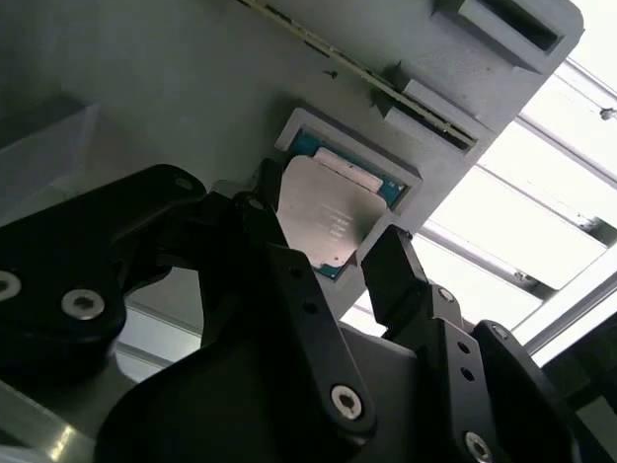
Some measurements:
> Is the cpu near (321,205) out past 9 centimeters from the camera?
yes
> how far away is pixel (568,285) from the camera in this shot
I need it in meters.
Pixel (568,285) sits about 0.198 meters away.
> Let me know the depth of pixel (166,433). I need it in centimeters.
5.5 centimeters.
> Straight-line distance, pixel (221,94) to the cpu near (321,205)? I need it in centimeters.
My estimate is 5.7 centimeters.
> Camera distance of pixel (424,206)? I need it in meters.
Its depth is about 0.169 meters.
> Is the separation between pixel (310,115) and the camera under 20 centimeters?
yes
